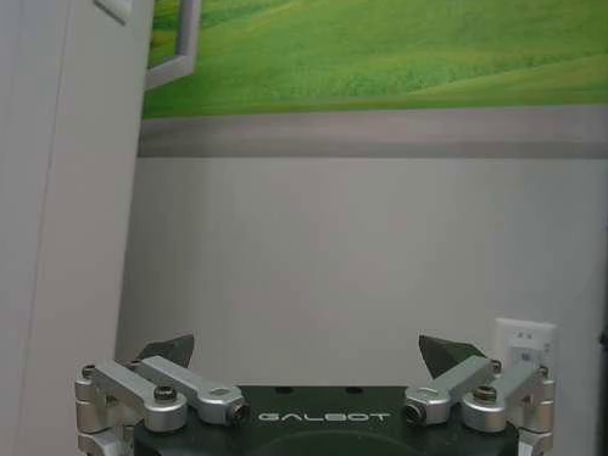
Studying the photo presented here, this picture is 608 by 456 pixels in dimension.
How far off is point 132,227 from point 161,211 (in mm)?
78

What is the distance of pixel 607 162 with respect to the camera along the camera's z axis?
71.8 cm

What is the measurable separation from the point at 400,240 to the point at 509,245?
169 millimetres

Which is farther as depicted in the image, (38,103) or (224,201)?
(224,201)

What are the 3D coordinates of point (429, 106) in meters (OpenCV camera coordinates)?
(0.210, -0.204, 0.811)

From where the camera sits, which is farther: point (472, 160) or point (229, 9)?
point (229, 9)

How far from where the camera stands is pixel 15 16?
492 millimetres

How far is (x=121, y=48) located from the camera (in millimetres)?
649

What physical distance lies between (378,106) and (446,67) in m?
0.13

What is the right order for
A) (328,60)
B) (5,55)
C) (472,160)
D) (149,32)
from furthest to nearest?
1. (328,60)
2. (472,160)
3. (149,32)
4. (5,55)

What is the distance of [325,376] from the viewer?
83.3 centimetres

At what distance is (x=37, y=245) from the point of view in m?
0.54

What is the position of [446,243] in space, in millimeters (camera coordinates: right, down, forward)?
(231, 25, 784)

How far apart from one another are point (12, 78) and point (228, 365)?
607 mm

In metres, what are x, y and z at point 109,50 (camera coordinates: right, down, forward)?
(-0.262, -0.238, 0.628)

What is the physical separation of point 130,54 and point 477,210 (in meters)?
0.58

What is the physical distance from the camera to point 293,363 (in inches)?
33.62

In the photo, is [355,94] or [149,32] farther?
[355,94]

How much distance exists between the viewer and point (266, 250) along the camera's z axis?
89.0cm

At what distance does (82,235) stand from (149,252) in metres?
0.38

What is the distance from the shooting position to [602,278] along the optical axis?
706 millimetres

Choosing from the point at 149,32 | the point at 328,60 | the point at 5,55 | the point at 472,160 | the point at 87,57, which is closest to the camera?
the point at 5,55

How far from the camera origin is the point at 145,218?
3.239ft
